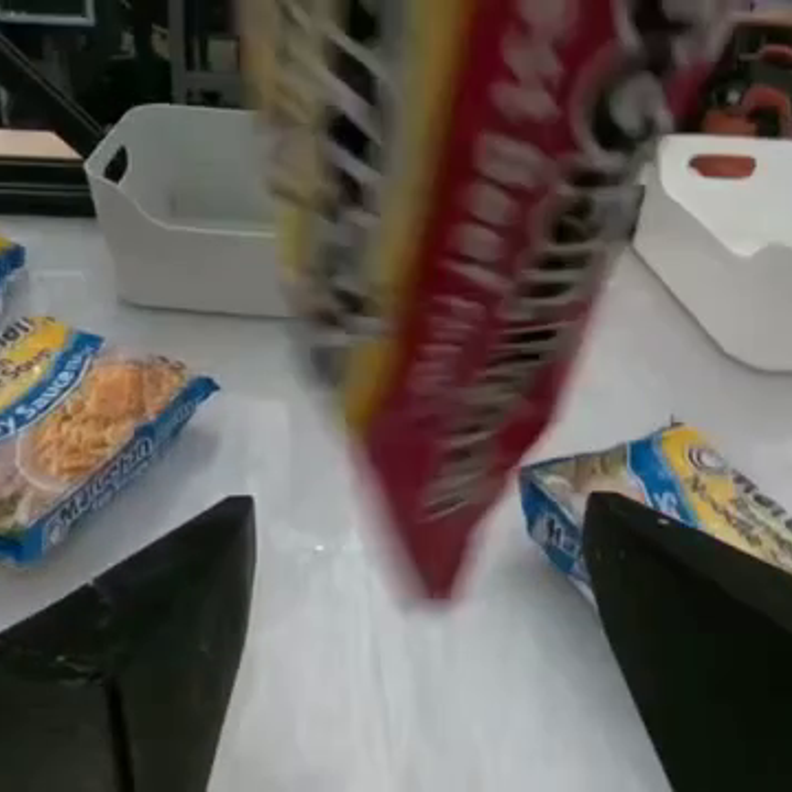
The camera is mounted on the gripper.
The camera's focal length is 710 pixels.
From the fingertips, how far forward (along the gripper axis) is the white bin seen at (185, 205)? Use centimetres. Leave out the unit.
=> 42.1
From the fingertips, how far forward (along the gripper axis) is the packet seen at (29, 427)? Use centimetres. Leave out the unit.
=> 16.9
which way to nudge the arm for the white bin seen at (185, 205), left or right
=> left
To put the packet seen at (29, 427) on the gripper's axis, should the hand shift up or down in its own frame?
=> down
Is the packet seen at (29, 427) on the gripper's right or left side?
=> left
